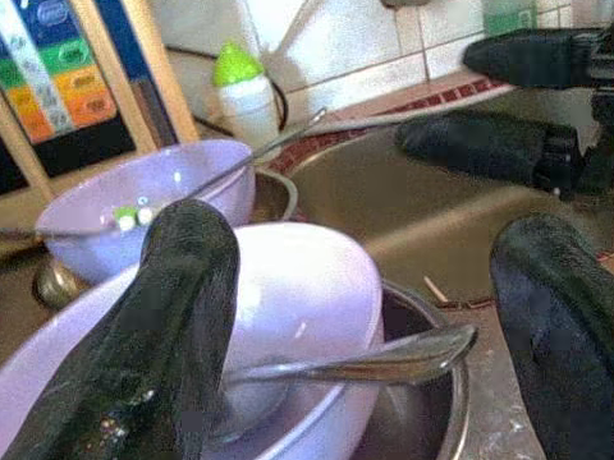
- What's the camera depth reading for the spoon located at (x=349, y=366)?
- 13.7 centimetres.
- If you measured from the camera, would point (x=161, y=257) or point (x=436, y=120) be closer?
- Point (x=161, y=257).
